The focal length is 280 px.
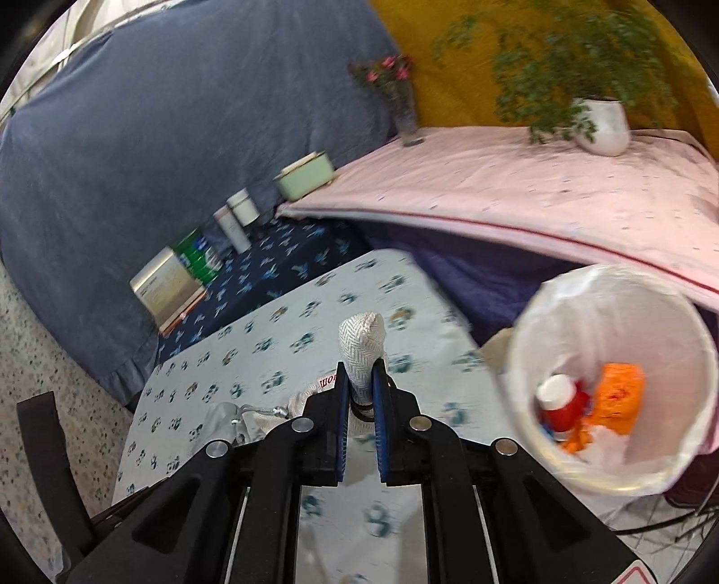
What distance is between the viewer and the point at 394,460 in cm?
6.8

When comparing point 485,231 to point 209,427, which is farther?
point 485,231

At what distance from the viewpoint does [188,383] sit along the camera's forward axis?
432 millimetres

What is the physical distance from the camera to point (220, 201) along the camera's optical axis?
892 mm

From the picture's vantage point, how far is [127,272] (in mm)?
731

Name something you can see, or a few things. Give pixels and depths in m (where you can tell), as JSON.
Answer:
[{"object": "white potted plant", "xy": [604, 121]}, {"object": "flower vase", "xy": [404, 112], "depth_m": 0.913}, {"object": "white herringbone cloth bag", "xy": [361, 346], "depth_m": 0.117}, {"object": "green box", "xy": [303, 178], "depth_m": 0.866}, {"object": "red bottle", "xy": [563, 404], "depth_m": 0.279}, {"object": "white-lined trash bin", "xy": [561, 314], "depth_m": 0.251}]

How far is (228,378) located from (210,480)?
0.39 m

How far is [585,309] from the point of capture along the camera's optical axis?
0.823ft

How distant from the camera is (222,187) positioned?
0.87 m

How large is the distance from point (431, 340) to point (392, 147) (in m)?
1.02

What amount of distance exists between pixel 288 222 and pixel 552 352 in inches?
38.21

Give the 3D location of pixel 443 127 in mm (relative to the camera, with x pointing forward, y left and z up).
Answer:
(995, -351, 754)

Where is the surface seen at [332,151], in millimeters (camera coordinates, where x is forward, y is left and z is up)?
(1041, 122, 629)

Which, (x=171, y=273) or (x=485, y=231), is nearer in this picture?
(x=485, y=231)

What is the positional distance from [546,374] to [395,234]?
0.58m

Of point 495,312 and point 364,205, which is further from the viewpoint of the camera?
point 495,312

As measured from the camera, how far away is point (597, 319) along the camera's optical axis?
261 millimetres

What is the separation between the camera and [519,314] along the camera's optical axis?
63.8cm
